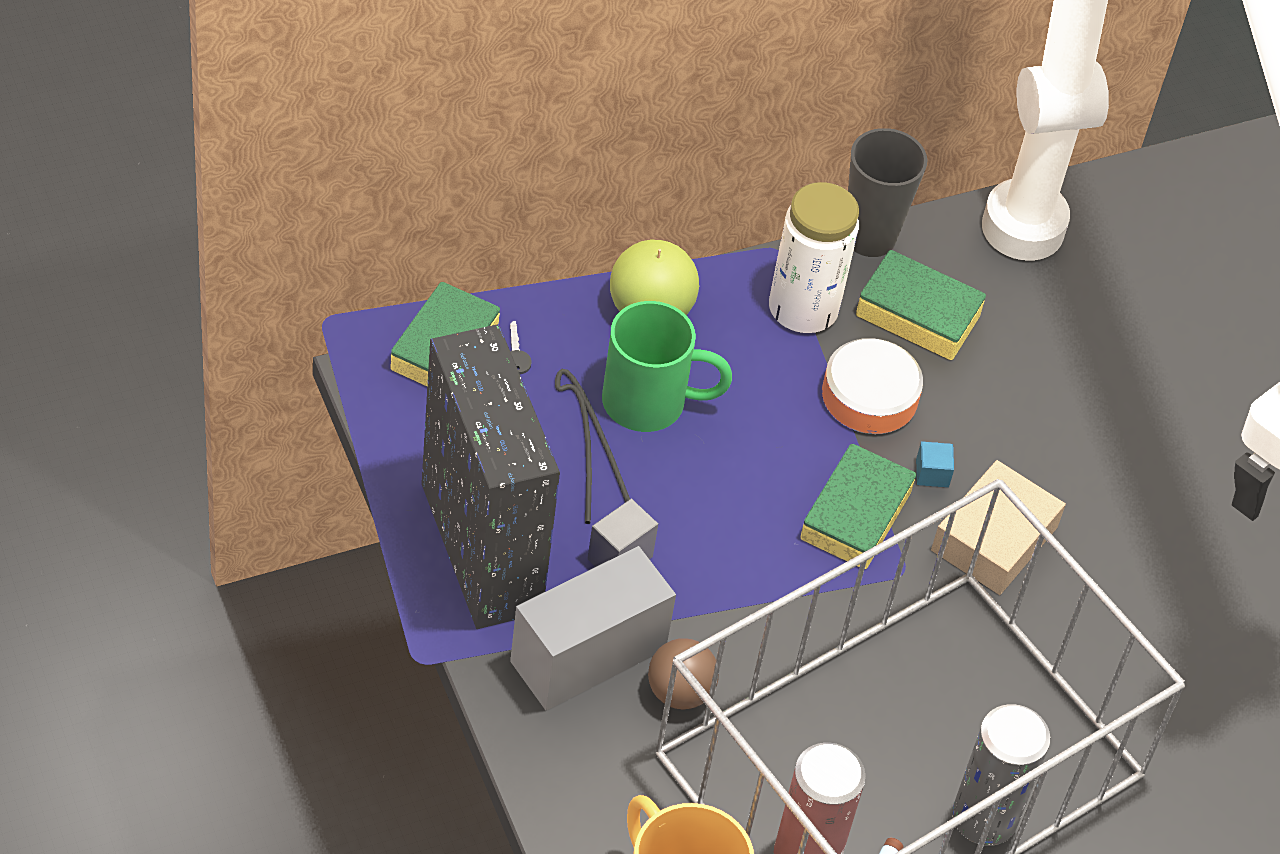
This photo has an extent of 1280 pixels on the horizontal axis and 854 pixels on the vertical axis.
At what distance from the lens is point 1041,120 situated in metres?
2.575

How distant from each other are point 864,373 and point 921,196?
0.749 m

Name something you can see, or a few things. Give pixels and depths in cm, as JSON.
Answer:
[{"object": "box", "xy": [1002, 531], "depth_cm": 249.0}]

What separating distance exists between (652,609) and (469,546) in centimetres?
15.6

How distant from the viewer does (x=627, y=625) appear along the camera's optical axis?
2.357 metres

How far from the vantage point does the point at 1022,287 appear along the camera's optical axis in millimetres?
2703

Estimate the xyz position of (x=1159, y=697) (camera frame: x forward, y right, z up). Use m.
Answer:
(2.277, 0.398, -0.207)

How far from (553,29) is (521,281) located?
37.4cm

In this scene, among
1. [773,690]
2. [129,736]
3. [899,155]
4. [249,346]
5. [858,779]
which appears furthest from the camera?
[129,736]

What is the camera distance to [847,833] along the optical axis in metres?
2.267

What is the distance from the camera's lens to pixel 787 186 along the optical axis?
3.179 meters

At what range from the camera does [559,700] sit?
2386mm

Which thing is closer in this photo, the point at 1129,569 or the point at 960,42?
the point at 1129,569

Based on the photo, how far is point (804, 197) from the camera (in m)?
2.555

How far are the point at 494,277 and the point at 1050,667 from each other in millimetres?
893

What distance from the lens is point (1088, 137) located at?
3326mm

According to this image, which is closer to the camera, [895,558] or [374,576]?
[895,558]

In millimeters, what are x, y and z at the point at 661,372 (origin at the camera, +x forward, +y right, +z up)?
(2498, 18, 46)
